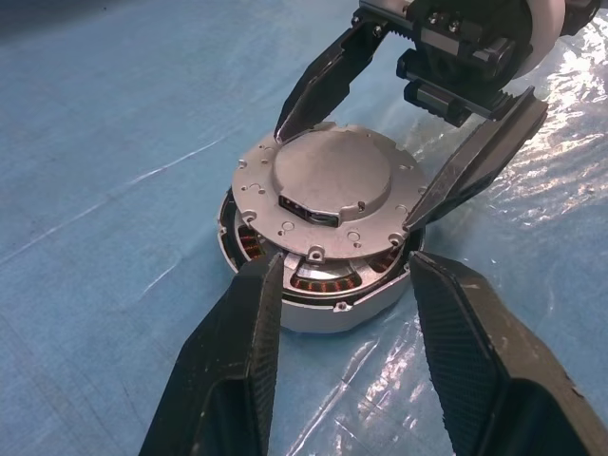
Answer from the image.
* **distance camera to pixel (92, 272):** 190 mm
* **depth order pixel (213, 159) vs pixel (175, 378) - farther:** pixel (213, 159)
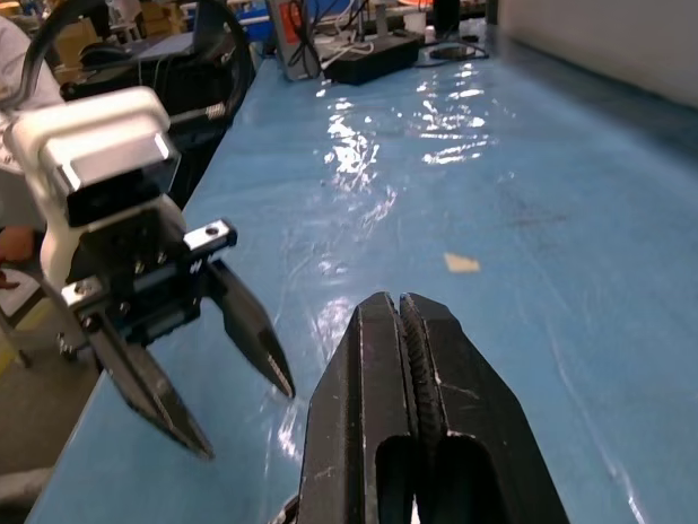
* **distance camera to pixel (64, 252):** 181 mm
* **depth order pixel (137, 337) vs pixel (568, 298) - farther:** pixel (568, 298)
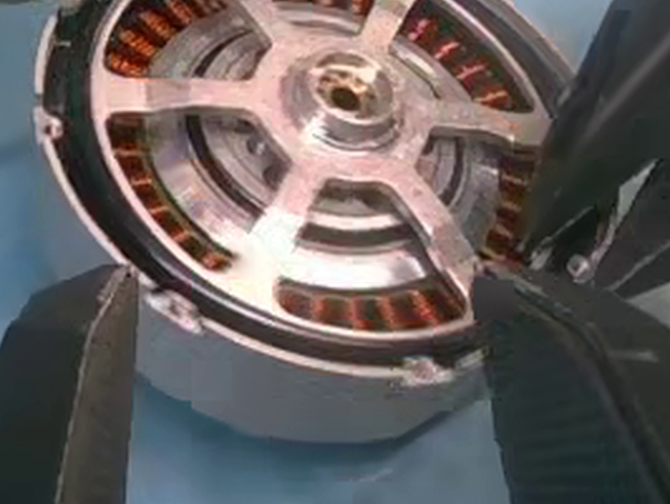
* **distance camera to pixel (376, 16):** 170 mm
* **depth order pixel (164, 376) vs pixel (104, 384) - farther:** pixel (164, 376)
